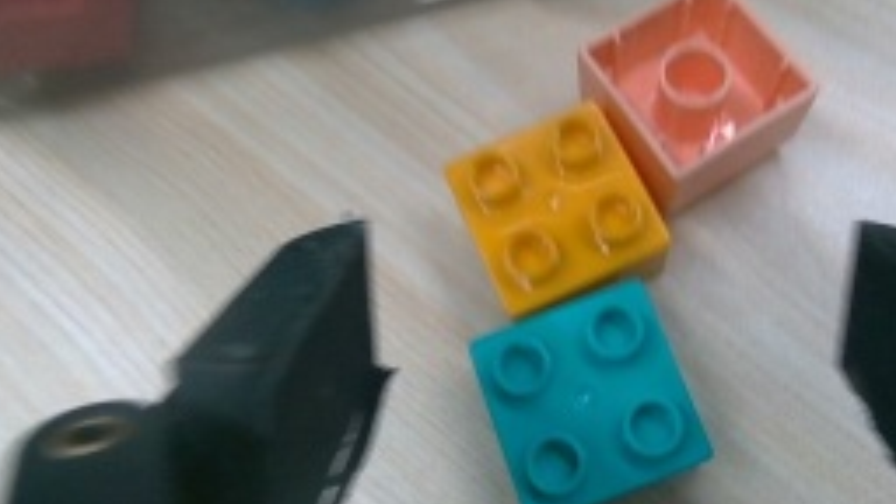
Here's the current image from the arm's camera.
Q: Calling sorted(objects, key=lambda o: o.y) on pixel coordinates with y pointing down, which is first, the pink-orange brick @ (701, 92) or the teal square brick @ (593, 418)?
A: the pink-orange brick
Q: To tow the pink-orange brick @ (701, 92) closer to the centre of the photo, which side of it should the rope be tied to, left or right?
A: left
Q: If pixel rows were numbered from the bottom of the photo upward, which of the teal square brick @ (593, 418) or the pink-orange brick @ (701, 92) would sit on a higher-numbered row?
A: the pink-orange brick
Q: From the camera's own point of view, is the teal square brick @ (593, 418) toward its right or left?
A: right
